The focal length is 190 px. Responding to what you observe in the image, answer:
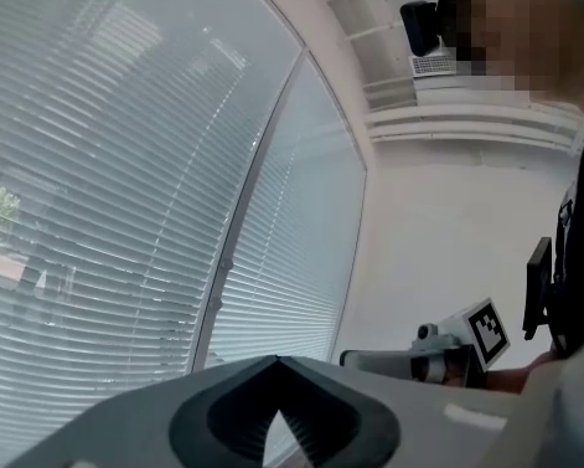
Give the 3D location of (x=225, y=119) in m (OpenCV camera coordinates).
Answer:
(-0.187, -0.339, 0.495)

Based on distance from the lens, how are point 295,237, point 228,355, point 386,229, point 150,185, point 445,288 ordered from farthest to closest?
point 386,229 → point 445,288 → point 295,237 → point 228,355 → point 150,185

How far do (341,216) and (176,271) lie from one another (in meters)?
1.03

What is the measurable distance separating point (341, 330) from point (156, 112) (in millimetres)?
1522

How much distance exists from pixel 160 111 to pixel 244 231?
1.280ft

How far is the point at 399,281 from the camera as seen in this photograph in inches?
55.78

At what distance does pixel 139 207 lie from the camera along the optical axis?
32.1cm

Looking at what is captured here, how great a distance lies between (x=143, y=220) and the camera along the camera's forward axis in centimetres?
32.7

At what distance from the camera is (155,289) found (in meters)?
0.34

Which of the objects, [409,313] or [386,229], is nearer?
[409,313]

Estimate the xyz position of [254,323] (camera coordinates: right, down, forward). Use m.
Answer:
(-0.127, 0.308, 0.590)

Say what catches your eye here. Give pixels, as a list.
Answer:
- blinds (65, 253)

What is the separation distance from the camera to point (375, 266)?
1541mm

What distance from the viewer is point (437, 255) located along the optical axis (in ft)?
4.55

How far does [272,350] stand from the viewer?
2.185 ft

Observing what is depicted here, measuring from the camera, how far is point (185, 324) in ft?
1.27

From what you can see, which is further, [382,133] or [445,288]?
[382,133]

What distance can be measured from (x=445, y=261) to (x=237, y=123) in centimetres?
174.9
